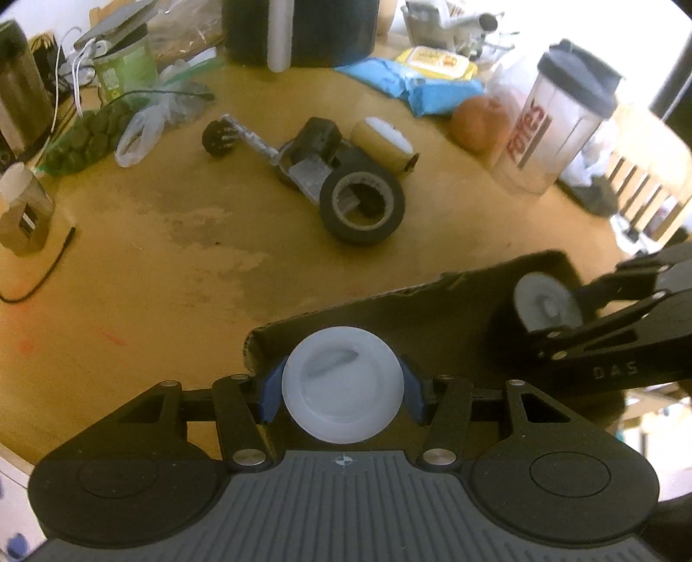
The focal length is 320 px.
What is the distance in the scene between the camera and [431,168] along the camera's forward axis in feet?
1.09

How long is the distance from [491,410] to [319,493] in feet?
0.21

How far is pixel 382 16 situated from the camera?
478 mm

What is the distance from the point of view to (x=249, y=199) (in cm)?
28.7

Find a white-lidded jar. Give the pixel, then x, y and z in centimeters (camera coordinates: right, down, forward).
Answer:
[343,385], at (0.0, 4.2, 13.4)

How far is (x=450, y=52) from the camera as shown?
0.41 m

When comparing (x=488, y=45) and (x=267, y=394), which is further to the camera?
(x=488, y=45)

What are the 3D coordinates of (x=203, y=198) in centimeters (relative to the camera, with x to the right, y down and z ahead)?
(-13.6, -8.8, 28.3)

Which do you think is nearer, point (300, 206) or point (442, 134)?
point (300, 206)

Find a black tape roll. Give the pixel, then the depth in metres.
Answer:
(362, 205), 0.284 metres

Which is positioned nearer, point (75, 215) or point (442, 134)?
point (75, 215)

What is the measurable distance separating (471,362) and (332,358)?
14.0cm

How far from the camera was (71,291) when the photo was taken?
22.6 cm

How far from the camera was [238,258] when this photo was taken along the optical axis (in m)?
0.26

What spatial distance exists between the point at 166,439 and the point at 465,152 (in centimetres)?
40.7

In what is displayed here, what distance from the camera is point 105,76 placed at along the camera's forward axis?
296mm

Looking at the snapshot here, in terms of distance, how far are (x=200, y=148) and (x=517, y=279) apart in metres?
0.35

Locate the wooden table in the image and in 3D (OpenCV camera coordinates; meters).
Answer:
[173,260], at (-0.147, -0.025, 0.252)

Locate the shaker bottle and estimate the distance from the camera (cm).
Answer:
(558, 126), 23.0 cm

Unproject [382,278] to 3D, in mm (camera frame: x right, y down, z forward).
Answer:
(33, -9, 264)

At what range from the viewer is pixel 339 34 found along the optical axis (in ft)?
1.22
